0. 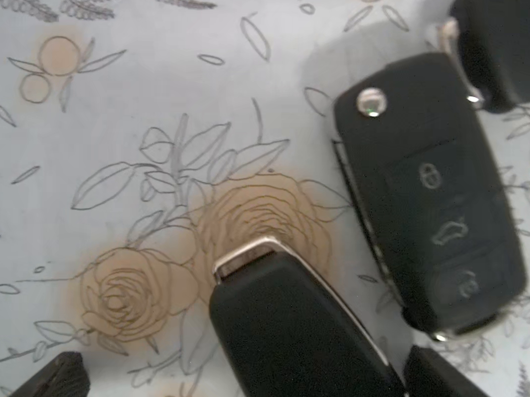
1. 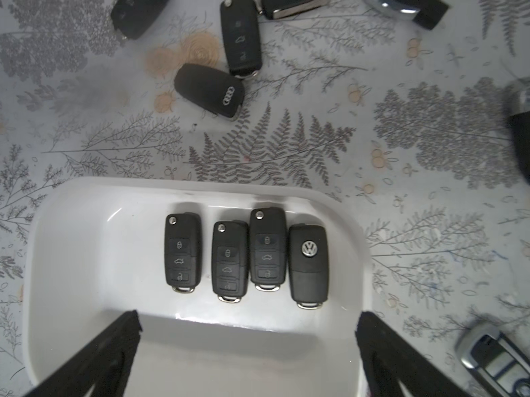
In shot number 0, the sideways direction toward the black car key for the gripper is right.
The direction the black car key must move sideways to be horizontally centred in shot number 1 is right.
